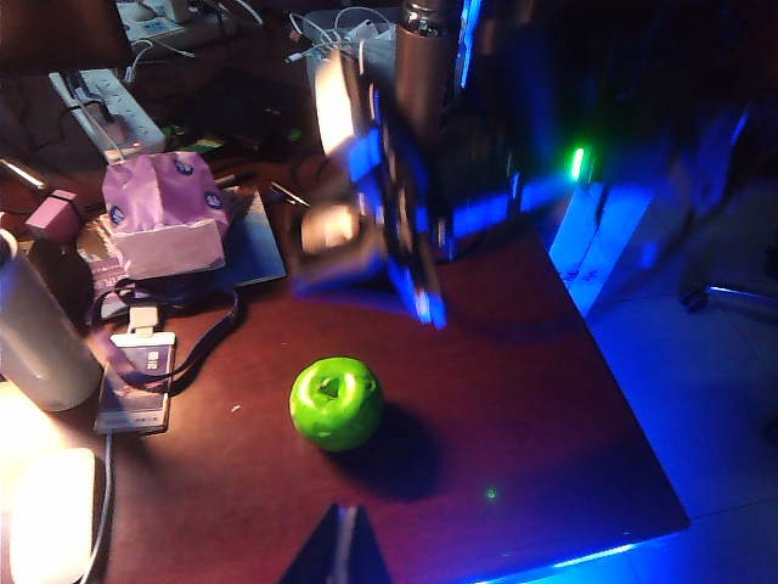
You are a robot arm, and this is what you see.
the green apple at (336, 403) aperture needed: 79 mm
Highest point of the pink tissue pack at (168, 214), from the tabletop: 94 mm
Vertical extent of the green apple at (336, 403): 73 mm
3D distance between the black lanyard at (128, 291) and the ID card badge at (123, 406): 130 mm
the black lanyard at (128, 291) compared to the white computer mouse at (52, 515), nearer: the white computer mouse
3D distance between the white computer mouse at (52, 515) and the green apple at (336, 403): 244 mm
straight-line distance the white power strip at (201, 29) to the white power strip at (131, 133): 285 mm
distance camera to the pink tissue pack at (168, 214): 546 mm
